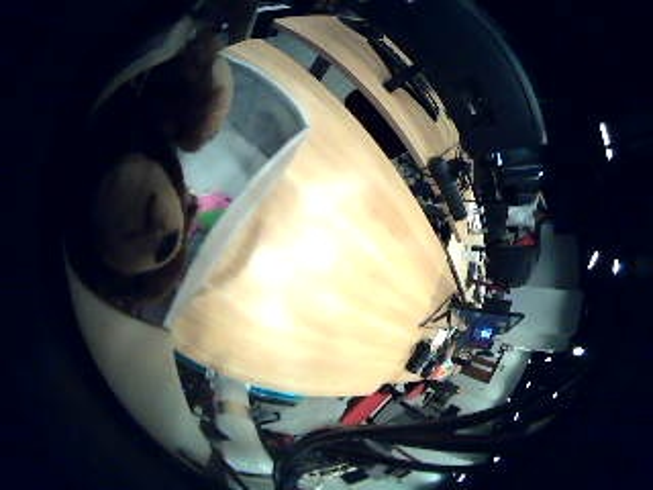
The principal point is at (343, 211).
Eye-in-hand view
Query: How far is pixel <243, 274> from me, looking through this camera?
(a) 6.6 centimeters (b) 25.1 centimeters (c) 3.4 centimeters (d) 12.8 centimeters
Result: (b)
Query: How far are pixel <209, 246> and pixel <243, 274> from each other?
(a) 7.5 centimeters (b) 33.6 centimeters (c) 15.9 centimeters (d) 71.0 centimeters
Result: (c)
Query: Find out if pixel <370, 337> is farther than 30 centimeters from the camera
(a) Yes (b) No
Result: (a)
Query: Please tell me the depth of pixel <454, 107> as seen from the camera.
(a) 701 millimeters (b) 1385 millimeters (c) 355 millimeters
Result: (c)
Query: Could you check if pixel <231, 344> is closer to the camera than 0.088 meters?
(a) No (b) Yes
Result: (a)
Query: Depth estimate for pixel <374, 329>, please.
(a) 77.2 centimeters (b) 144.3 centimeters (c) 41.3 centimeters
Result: (c)
